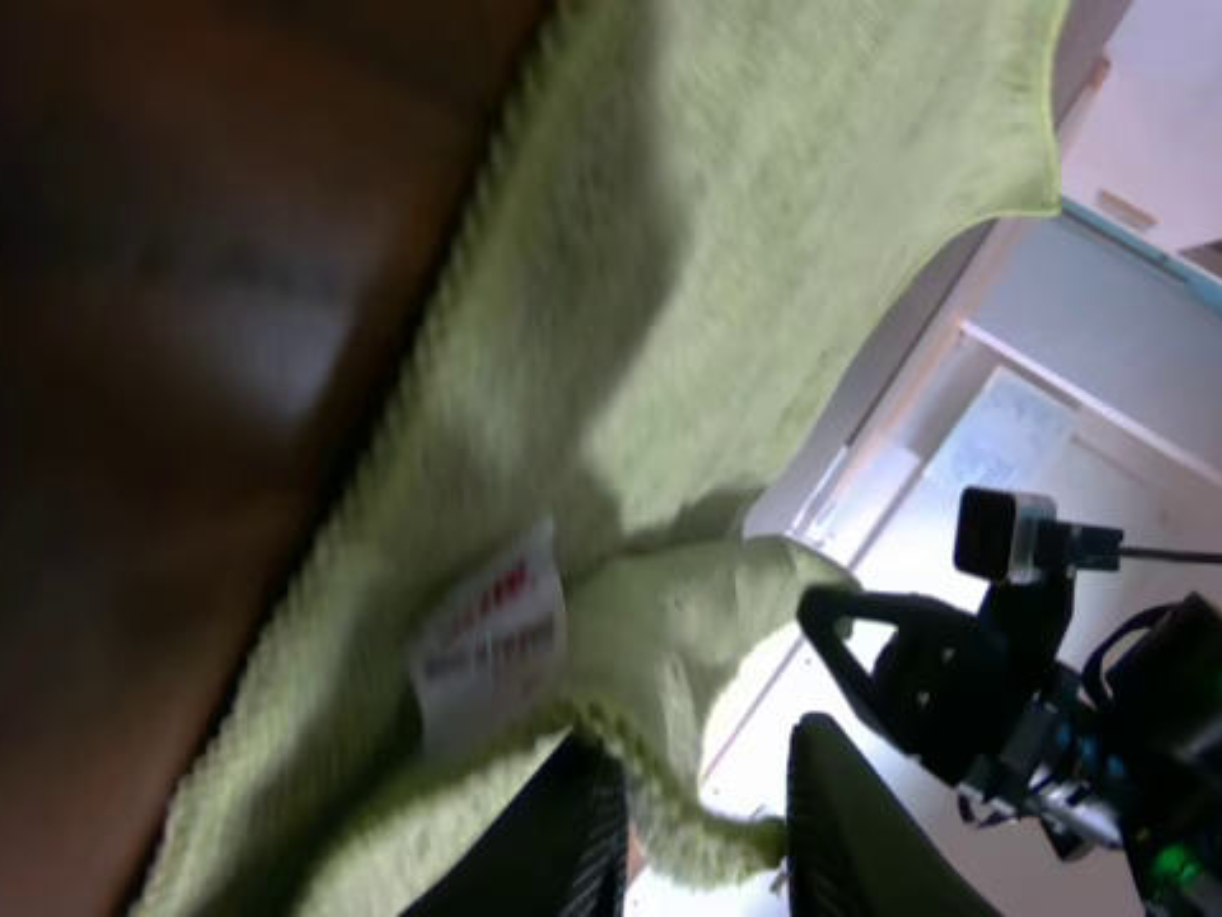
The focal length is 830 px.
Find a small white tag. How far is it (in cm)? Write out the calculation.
Pixel: (487, 648)
Endpoints: (453, 592), (535, 699)
Size in pixels = √((535 - 453)² + (699 - 592)²) = 135 px
True size ≈ 1.7 cm
Depth = focal length × true size / size in pixels = 830 × 1.7 / 135 = 10.5 cm
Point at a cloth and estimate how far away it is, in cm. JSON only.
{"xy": [754, 149], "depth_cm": 10.8}
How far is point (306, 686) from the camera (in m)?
0.085
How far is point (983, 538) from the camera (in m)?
0.380
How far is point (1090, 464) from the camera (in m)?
3.160
